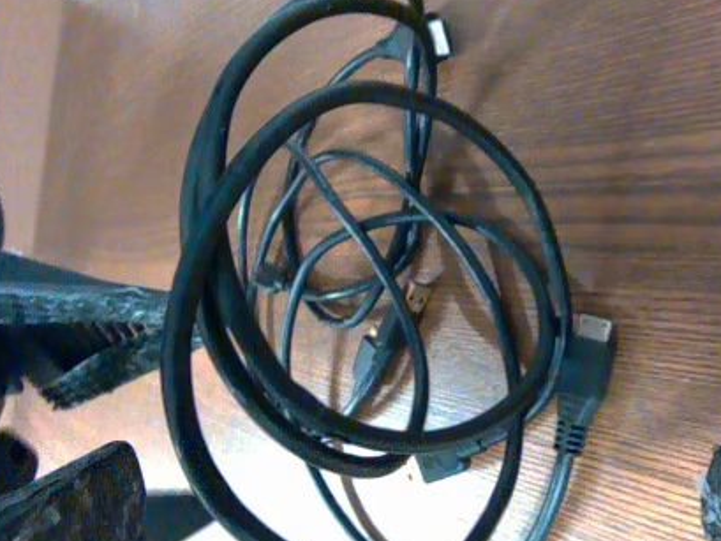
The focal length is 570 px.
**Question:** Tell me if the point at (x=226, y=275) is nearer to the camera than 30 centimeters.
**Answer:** Yep

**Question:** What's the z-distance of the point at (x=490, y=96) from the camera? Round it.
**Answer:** 23 centimeters

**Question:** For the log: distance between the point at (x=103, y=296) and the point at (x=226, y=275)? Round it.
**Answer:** 7 centimeters

